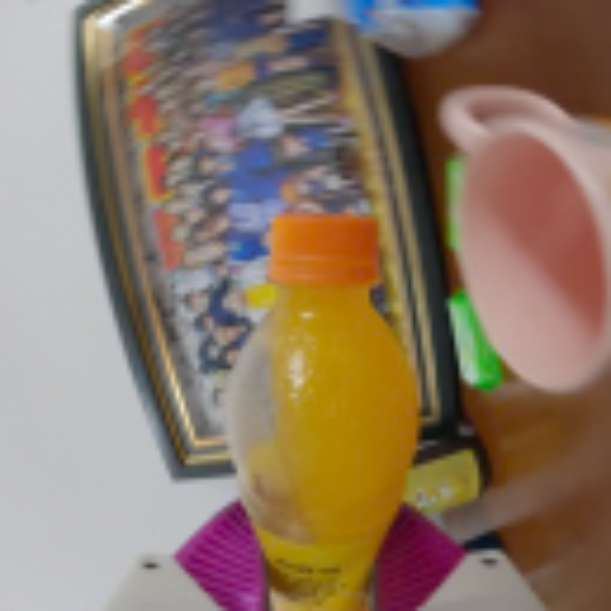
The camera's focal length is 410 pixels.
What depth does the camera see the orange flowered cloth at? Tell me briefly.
I can't answer that: there isn't an orange flowered cloth in the photo.
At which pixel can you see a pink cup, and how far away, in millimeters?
575,234, 158 mm
